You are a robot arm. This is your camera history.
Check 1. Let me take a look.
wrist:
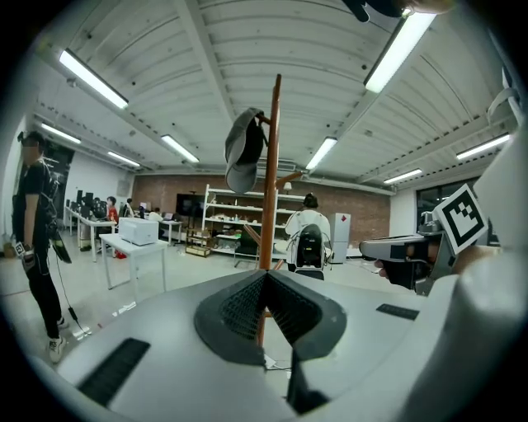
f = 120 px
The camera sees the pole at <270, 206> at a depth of 0.3 metres.
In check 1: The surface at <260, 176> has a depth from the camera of 4.1 metres.
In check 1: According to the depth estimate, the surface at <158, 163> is 3.7 metres from the camera.
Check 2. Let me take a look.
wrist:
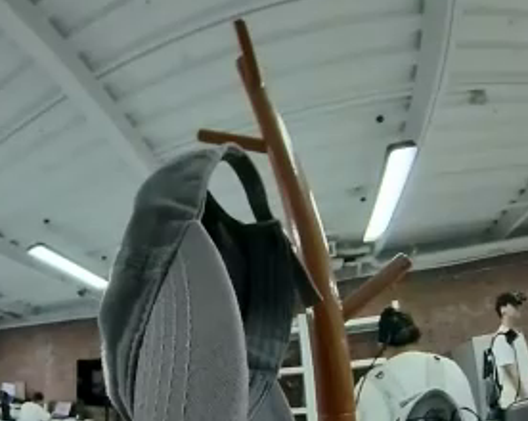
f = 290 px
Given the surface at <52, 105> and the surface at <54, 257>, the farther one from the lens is the surface at <54, 257>.
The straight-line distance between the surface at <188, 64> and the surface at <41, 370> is 4.7 metres.
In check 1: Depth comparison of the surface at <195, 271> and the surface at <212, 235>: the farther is the surface at <212, 235>.
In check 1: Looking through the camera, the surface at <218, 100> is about 1.3 metres away.
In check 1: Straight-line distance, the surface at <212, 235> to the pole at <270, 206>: 3.3 metres.
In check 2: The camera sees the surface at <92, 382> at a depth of 3.0 metres.
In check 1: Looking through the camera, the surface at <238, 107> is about 1.6 metres away.
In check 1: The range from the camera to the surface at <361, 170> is 3.1 metres.
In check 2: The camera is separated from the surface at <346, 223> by 3.4 metres.
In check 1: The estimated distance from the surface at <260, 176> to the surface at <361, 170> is 3.2 metres.
